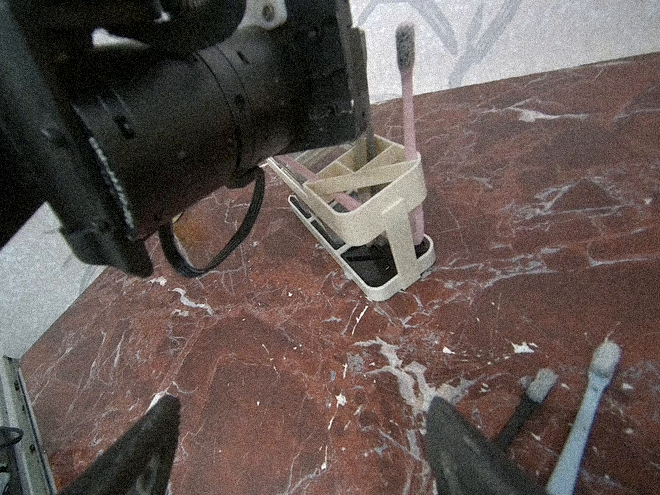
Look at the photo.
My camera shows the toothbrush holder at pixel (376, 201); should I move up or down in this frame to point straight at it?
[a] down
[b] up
b
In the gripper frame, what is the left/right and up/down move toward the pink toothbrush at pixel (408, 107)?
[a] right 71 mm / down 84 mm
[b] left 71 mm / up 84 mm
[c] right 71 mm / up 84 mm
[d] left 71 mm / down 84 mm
c
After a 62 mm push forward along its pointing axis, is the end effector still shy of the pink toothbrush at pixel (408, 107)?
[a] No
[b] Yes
b
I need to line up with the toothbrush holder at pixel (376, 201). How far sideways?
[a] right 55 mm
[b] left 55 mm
a
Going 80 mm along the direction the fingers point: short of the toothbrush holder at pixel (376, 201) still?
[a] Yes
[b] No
a
